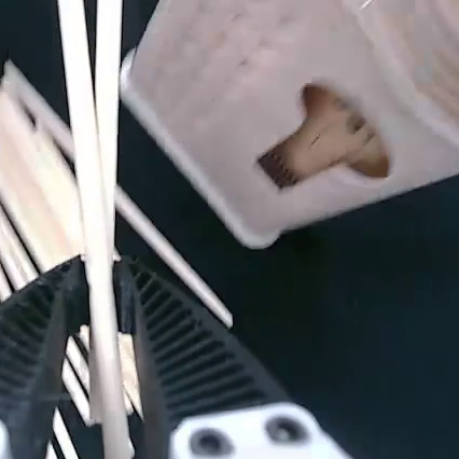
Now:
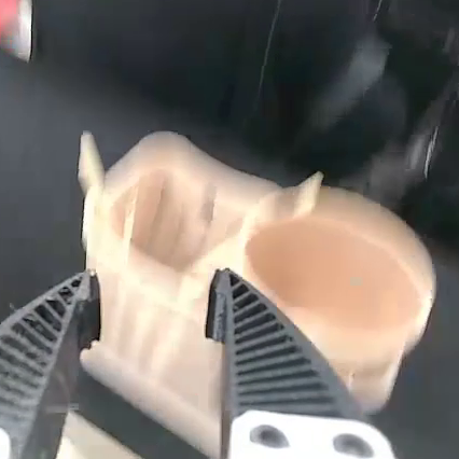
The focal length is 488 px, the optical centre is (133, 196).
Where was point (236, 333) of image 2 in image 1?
on the gripper
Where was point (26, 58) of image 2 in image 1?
out of view
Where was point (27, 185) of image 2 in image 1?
out of view
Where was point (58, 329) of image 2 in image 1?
on the gripper
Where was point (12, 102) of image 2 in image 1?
out of view
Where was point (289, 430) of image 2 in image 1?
on the gripper
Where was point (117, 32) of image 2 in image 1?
out of view
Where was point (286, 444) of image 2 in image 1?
on the gripper
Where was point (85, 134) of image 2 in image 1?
out of view
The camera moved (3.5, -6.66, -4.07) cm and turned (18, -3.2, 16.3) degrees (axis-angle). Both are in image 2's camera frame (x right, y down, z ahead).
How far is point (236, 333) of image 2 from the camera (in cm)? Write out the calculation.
In image 1: it moves with the camera, so can't triangulate
Depth ≈ 9.8 cm
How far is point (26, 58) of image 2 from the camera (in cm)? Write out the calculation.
In image 1: out of view, so can't triangulate
Depth ≈ 49.5 cm
